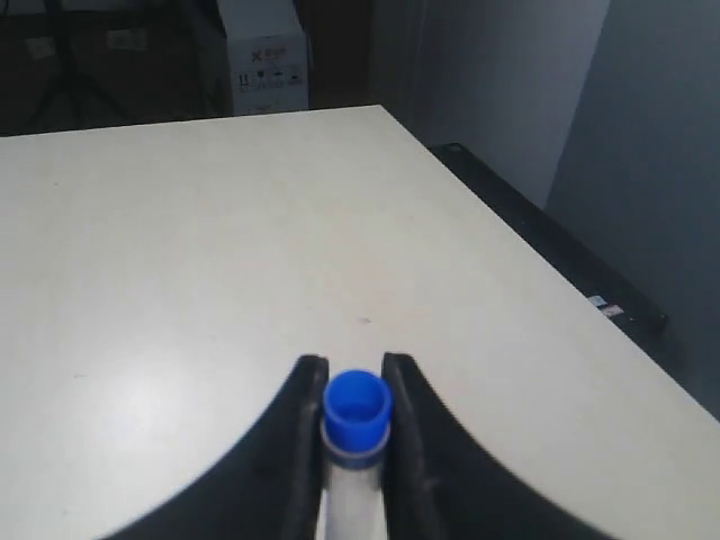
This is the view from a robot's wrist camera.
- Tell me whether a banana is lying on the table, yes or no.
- No, there is no banana.
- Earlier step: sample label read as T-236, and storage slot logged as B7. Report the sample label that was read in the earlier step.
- The sample label was T-236.
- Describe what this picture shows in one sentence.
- A dark gripper holds a pale, blue-topped object over a light-coloured tabletop, with a cardboard box in the dim background.
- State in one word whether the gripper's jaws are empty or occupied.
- Occupied
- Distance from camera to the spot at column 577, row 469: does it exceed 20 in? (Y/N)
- N
